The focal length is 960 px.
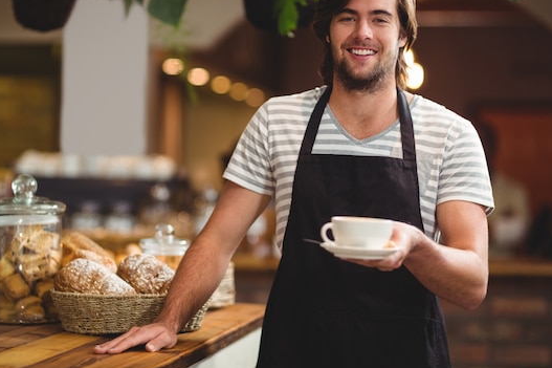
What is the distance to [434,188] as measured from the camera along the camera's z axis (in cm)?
207

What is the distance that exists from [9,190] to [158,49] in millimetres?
2050

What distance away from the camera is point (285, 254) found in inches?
82.5

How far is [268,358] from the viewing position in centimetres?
206

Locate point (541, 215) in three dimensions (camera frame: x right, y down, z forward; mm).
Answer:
(1630, 193, 5968)

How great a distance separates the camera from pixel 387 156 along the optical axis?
6.83ft

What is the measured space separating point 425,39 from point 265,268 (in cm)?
631

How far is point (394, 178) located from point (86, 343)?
747mm

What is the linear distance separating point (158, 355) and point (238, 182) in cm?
46

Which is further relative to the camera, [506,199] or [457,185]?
[506,199]

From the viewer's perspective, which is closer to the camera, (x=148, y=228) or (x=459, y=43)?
(x=148, y=228)

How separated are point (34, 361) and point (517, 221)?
4972 millimetres

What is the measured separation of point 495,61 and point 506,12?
547 mm

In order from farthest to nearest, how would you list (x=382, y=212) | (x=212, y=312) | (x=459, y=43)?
(x=459, y=43) → (x=212, y=312) → (x=382, y=212)

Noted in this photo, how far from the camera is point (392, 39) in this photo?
2082 millimetres

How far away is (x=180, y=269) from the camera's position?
2149 mm

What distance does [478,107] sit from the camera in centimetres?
1056

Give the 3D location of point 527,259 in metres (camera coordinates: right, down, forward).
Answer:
(1.46, 0.44, 5.63)

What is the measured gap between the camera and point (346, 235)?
1698 millimetres

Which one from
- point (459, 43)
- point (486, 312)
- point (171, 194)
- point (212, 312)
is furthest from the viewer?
point (459, 43)

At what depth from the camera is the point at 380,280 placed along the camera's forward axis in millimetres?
2015

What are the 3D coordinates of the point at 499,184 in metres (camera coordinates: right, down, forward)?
(1.79, 0.00, 7.76)

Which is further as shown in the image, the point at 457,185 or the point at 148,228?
the point at 148,228
